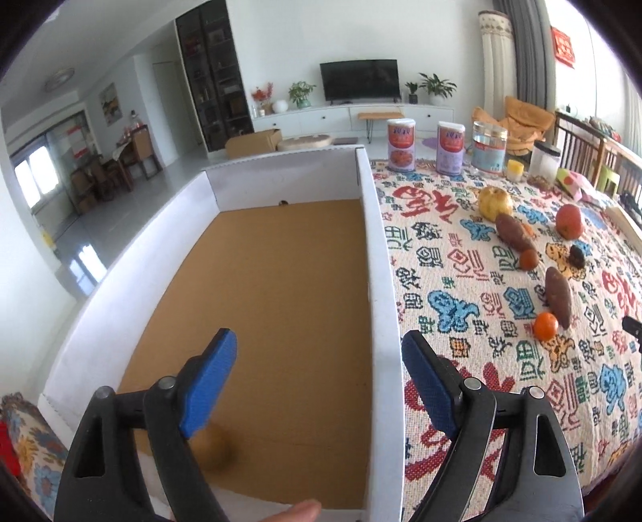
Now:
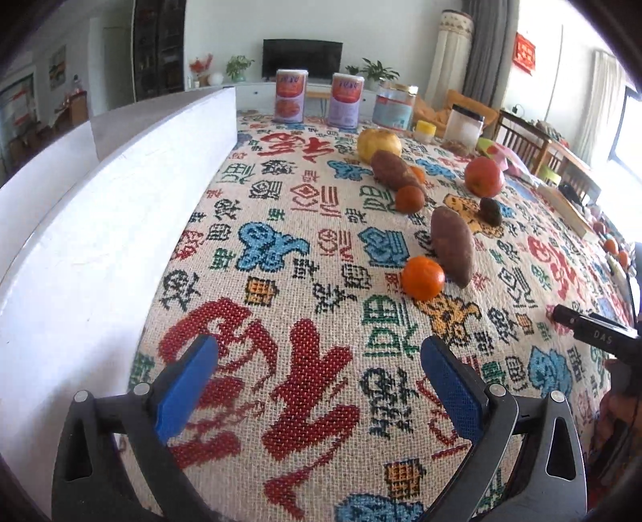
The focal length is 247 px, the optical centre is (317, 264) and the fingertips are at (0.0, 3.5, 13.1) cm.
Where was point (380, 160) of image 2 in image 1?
[504, 224]
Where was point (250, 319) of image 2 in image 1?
[459, 367]
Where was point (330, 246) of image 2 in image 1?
[490, 307]
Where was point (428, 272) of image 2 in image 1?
[550, 323]
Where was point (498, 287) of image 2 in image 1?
[584, 323]
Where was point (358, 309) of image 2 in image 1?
[514, 351]
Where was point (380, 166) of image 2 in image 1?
[504, 228]
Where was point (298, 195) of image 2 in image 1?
[455, 262]
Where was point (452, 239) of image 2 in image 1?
[560, 296]
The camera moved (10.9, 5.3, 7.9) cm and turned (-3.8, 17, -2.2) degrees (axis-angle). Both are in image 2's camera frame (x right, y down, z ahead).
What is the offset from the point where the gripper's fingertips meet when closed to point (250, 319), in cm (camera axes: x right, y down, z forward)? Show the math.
Same point in image 1: (459, 367)
Lens distortion: too large to triangulate
Depth ≈ 14.7 cm
Right of the camera ≈ -4.2 cm
Down from the camera ≈ 3.4 cm
From the fingertips = (right, down, depth) - fingertips = (-4.2, 3.4, 14.7) - (0.0, 3.5, 13.1) = (-4.2, -0.1, 1.6) cm
Between the fingers? no
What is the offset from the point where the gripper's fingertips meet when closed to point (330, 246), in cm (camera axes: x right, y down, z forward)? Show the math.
Same point in image 1: (490, 307)
Lens distortion: too large to triangulate
Depth ≈ 19.9 cm
Right of the camera = (x - centre x) * depth / focal length = (330 - 317) * 19.9 / 247 = 1.0 cm
Down from the camera = (y - centre y) * depth / focal length = (246 - 264) * 19.9 / 247 = -1.5 cm
From the fingertips = (right, down, depth) - fingertips = (1.0, -1.5, 19.9) - (0.0, 3.5, 13.1) = (1.0, -5.0, 6.8) cm
Between the fingers? no
